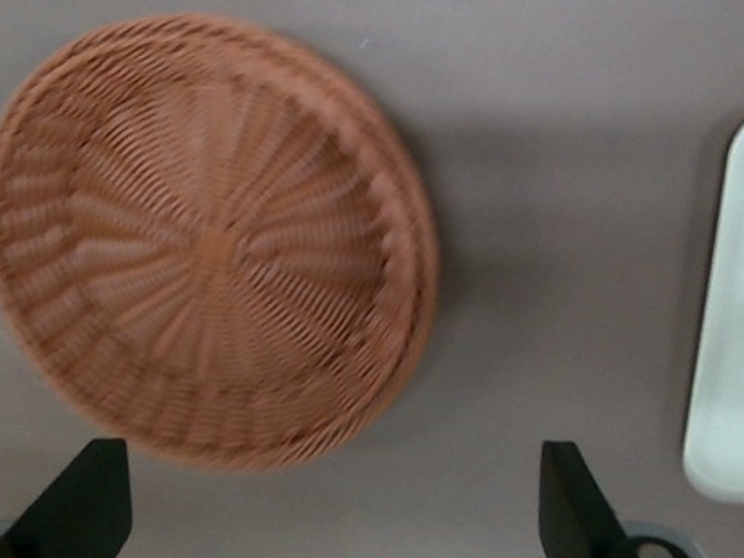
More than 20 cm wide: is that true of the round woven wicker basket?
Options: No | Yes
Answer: Yes
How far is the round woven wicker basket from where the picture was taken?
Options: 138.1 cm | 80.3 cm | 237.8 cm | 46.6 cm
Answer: 46.6 cm
